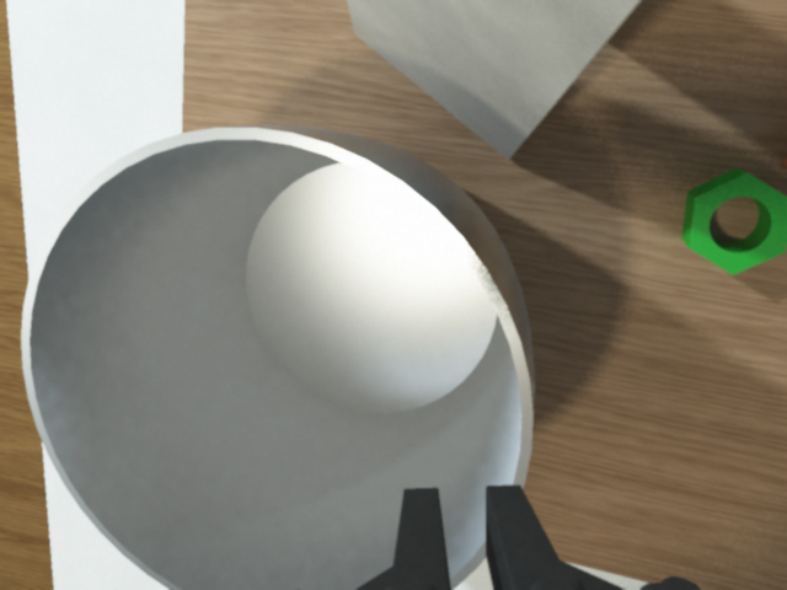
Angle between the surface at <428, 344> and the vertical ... 90°
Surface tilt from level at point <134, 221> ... 85°
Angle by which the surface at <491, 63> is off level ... 71°
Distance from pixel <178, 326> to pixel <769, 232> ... 27.0 cm
